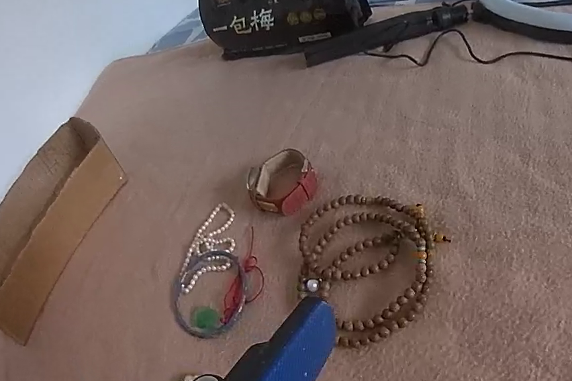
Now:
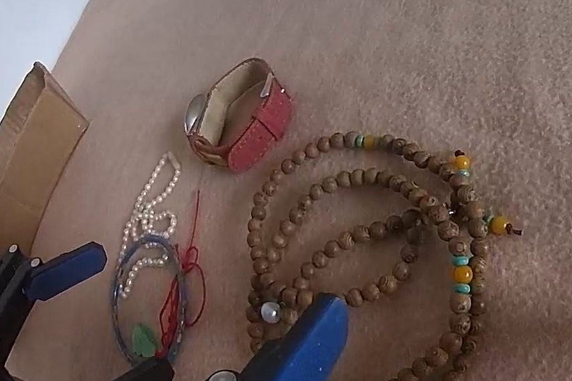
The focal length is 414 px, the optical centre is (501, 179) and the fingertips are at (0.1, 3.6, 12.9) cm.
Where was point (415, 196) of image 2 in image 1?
[396, 224]
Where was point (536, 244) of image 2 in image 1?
[458, 246]
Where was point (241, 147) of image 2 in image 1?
[289, 201]
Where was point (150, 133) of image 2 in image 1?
[199, 189]
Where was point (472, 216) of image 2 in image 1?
[426, 232]
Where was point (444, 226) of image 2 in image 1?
[413, 233]
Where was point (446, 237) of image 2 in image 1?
[414, 238]
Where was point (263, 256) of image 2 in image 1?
[310, 255]
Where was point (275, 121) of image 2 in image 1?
[310, 187]
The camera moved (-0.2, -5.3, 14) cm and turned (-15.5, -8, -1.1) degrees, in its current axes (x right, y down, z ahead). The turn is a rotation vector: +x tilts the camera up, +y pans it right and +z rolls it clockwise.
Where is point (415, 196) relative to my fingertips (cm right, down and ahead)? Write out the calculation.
Match in image 1: (396, 224)
Lens distortion: small
With the camera's turn undone = (396, 224) rotated by (15.5, 8, 1.1) degrees = (456, 110)
Shift in y = 110 − 196 = -86 px
Pixels from centre = 110 − 179 = -69 px
Depth = (focal length × move down − pixels from centre × move ahead) / shift = (414 × (-5.3) − (-69) × 14) / (-86) = (-2194.2 − (-966)) / (-86) = -1228.2 / (-86) = 14.3 cm
Right of the camera = (x − centre x) × depth / focal length = (415 − 501) × 14.3 / 414 = -3.0 cm
Down from the camera = (y − centre y) × depth / focal length = (196 − 179) × 14.3 / 414 = 0.6 cm
From the fingertips = (right, down, depth) − fingertips = (-3.0, 0.6, 14.3) − (0.1, 3.6, 12.9) = (-3.1, -3.0, 1.4) cm
Between the fingers? no
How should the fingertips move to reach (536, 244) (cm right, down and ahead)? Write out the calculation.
Match in image 1: (458, 246)
Lens distortion: small
With the camera's turn undone = (458, 246) rotated by (15.5, 8, 1.1) degrees = (516, 133)
Shift in y = 133 − 244 = -111 px
Pixels from centre = 133 − 179 = -46 px
Depth = (focal length × move down − pixels from centre × move ahead) / shift = (414 × (-5.3) − (-46) × 14) / (-111) = (-2194.2 − (-644)) / (-111) = -1550.2 / (-111) = 14.0 cm
Right of the camera = (x − centre x) × depth / focal length = (536 − 501) × 14.0 / 414 = 1.2 cm
Down from the camera = (y − centre y) × depth / focal length = (244 − 179) × 14.0 / 414 = 2.2 cm
From the fingertips = (right, down, depth) − fingertips = (1.2, 2.2, 14.0) − (0.1, 3.6, 12.9) = (1.1, -1.4, 1.1) cm
Between the fingers? maybe
